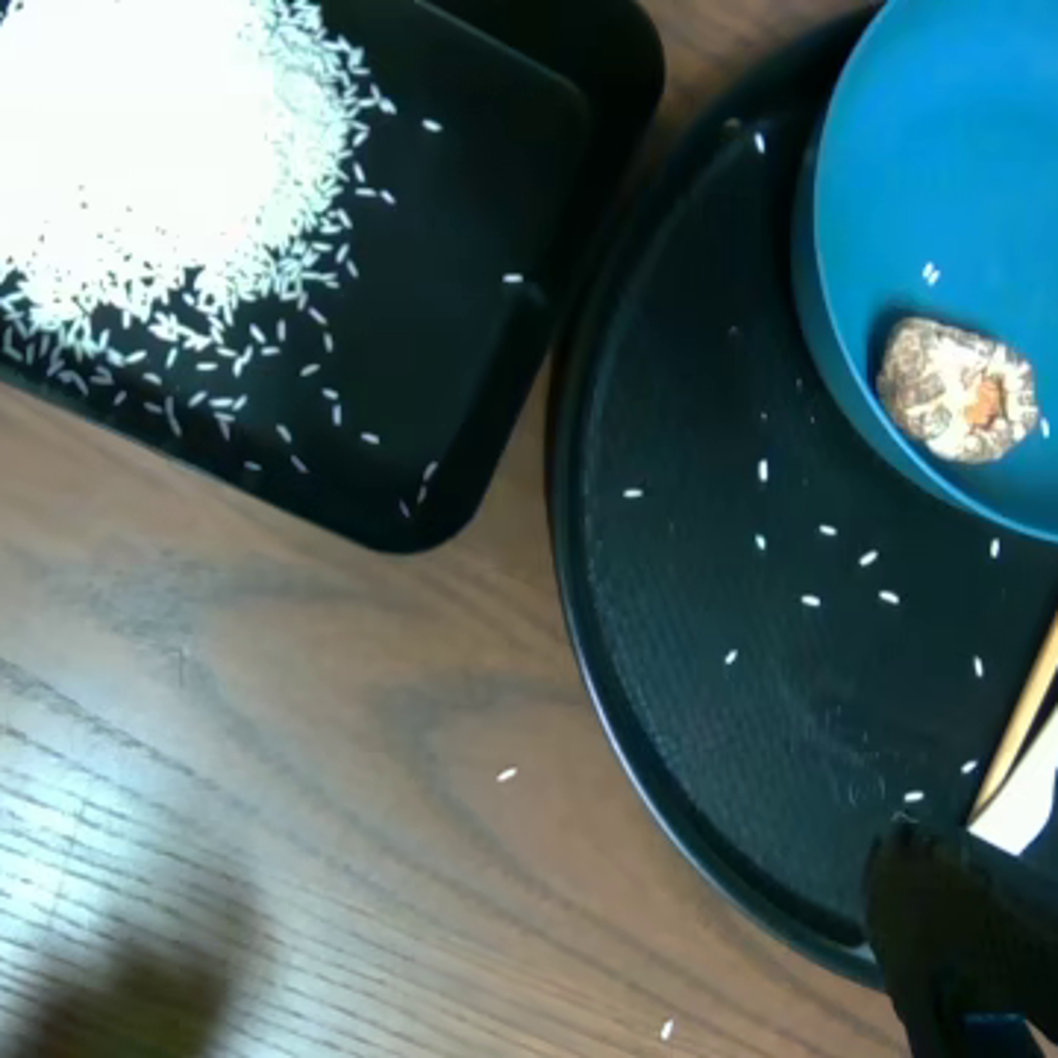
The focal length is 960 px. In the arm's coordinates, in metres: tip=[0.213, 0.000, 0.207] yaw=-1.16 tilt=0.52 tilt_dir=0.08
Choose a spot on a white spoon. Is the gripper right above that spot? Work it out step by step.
White spoon: at (1012, 821)
Where the gripper would land: (296, 653)
Error right in the image ~ 0.257 m
Error up in the image ~ -0.061 m
Image right, in the arm's axes = (cos(yaw), sin(yaw)) = (cos(-1.16), sin(-1.16)) = (0.399, -0.917)
Image up, in the arm's axes = (-sin(yaw), cos(yaw)) = (0.917, 0.399)
Move = error right * image right + error up * image up = 0.257 * (0.399, -0.917) + (-0.061) * (0.917, 0.399) = (0.047, -0.260) m
Goal = tip + move = (0.213, 0.000) + (0.047, -0.260) = (0.260, -0.260) m
Length of the move = sqrt(0.047**2 + (-0.260)**2) = 0.264 m
Lined up (within 0.02 m)? 0.264 >= 0.02, so no
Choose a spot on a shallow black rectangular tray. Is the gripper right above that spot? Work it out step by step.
Shallow black rectangular tray: at (527, 72)
Where the gripper would land: (296, 653)
Error right in the image ~ 0.074 m
Error up in the image ~ 0.197 m
Image right, in the arm's axes = (cos(yaw), sin(yaw)) = (cos(-1.16), sin(-1.16)) = (0.399, -0.917)
Image up, in the arm's axes = (-sin(yaw), cos(yaw)) = (0.917, 0.399)
Move = error right * image right + error up * image up = 0.074 * (0.399, -0.917) + 0.197 * (0.917, 0.399) = (0.210, 0.011) m
Goal = tip + move = (0.213, 0.000) + (0.210, 0.011) = (0.423, 0.011) m
Length of the move = sqrt(0.210**2 + 0.011**2) = 0.210 m
Lined up (within 0.02 m)? 0.210 >= 0.02, so no
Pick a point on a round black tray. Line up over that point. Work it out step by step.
Round black tray: at (803, 718)
Where the gripper would land: (296, 653)
Error right in the image ~ 0.177 m
Error up in the image ~ -0.022 m
Image right, in the arm's axes = (cos(yaw), sin(yaw)) = (cos(-1.16), sin(-1.16)) = (0.399, -0.917)
Image up, in the arm's axes = (-sin(yaw), cos(yaw)) = (0.917, 0.399)
Move = error right * image right + error up * image up = 0.177 * (0.399, -0.917) + (-0.022) * (0.917, 0.399) = (0.050, -0.171) m
Goal = tip + move = (0.213, 0.000) + (0.050, -0.171) = (0.263, -0.171) m
Length of the move = sqrt(0.050**2 + (-0.171)**2) = 0.178 m
Lined up already (within 0.02 m)? 0.178 >= 0.02, so no
